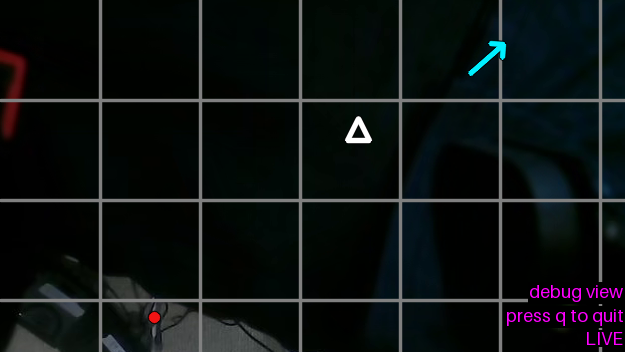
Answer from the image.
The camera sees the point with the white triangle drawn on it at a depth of nine inches.
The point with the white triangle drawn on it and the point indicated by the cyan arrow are three inches apart.
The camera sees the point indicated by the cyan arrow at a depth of ten inches.
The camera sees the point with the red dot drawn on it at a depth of thirty-six inches.
